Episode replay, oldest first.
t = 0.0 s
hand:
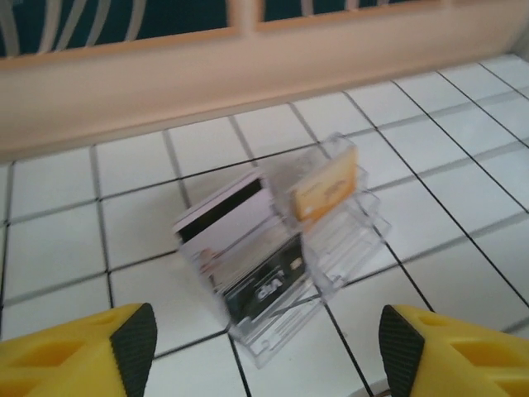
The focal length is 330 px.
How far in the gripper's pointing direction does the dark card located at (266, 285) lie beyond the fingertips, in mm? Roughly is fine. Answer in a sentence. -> The forward offset of the dark card located at (266, 285) from the gripper's fingertips along the tool axis is 152 mm.
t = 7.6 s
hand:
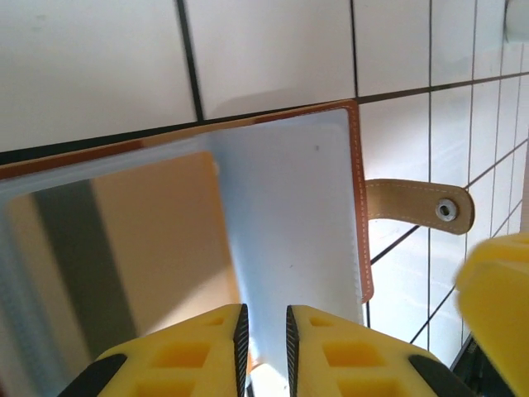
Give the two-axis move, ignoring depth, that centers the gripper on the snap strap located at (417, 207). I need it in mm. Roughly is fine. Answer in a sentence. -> The horizontal and vertical correction to target the snap strap located at (417, 207) is 69 mm to the right and 3 mm up.
